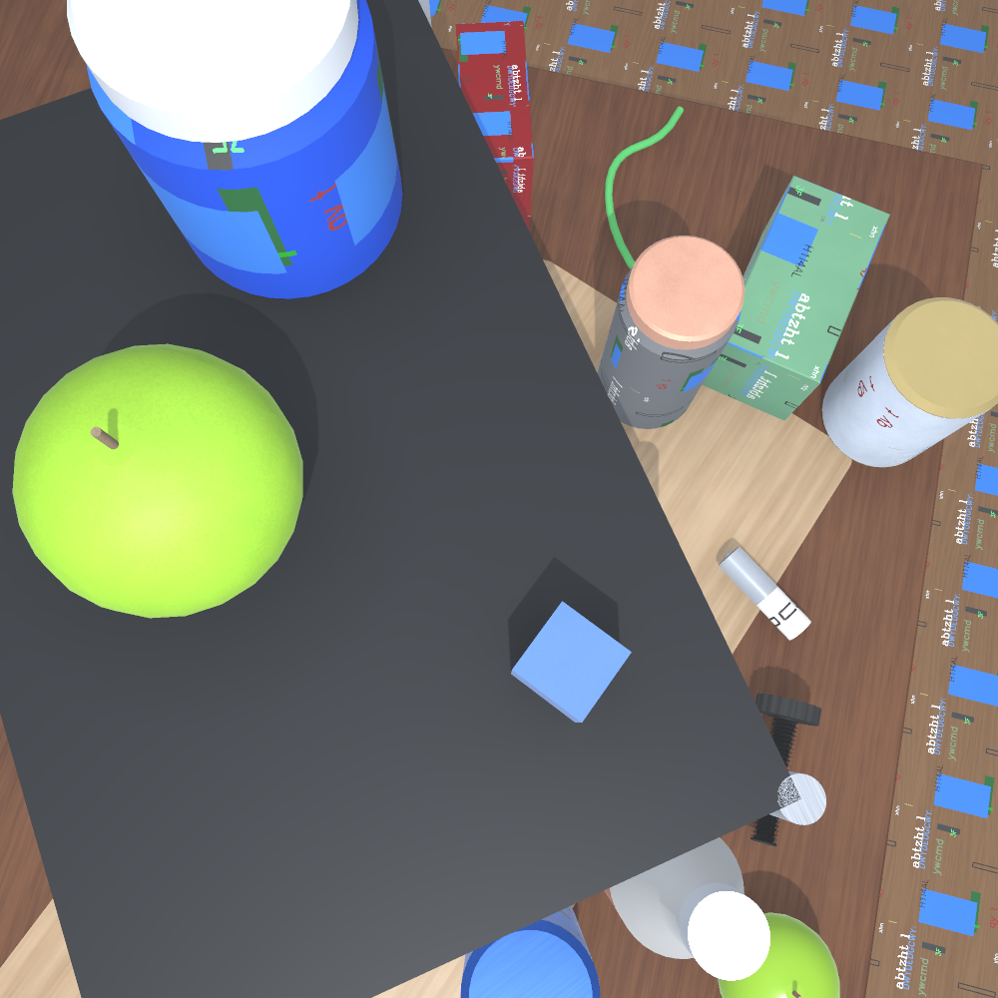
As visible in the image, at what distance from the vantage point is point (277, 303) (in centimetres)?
30.8

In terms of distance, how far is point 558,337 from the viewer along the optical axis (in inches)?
12.01

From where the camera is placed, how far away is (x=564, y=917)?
1.520 feet

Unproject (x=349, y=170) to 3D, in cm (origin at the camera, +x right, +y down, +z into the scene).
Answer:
(-4.2, -9.3, 25.4)

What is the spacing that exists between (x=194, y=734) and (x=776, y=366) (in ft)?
1.352

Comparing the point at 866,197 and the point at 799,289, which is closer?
the point at 799,289

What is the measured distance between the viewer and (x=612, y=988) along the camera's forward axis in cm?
53.4

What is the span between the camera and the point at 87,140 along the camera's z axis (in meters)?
0.323

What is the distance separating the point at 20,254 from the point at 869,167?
23.04 inches

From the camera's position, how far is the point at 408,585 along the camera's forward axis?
285 mm

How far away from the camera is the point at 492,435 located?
297 millimetres

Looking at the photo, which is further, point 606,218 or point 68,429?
point 606,218

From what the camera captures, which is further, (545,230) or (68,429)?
(545,230)

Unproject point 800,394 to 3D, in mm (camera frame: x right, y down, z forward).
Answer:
(191, -66, 572)

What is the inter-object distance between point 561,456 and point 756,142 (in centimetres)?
48.2

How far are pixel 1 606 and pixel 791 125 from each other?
0.625 meters

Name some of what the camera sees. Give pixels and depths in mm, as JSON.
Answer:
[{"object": "can", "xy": [534, 963], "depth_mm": 425}]

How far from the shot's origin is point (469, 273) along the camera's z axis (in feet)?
1.019
